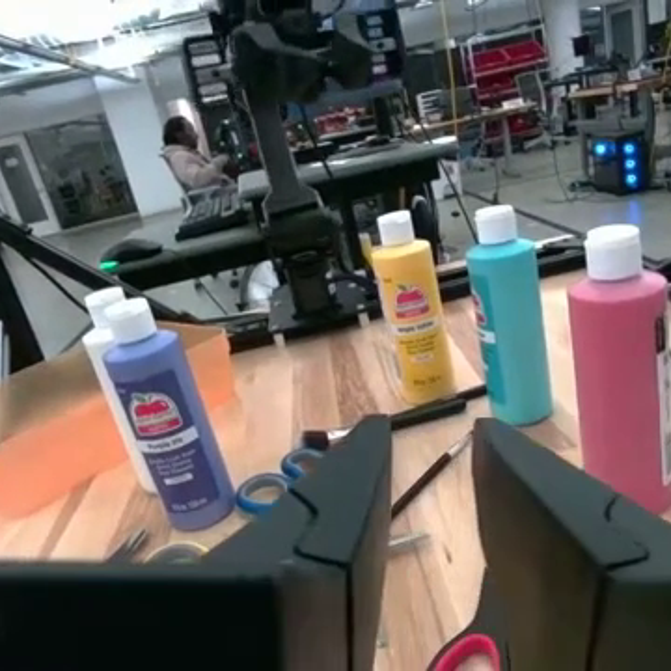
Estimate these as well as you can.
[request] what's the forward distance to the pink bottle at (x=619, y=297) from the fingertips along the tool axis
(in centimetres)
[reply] It's 19 centimetres.
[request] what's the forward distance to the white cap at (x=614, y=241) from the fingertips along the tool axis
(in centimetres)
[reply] It's 20 centimetres.
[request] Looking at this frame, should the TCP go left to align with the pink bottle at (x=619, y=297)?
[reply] no
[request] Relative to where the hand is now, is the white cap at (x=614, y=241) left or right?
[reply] Pretty sure it's right.
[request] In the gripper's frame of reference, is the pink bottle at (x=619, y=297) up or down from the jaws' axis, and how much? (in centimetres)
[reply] You'd move 3 centimetres down.
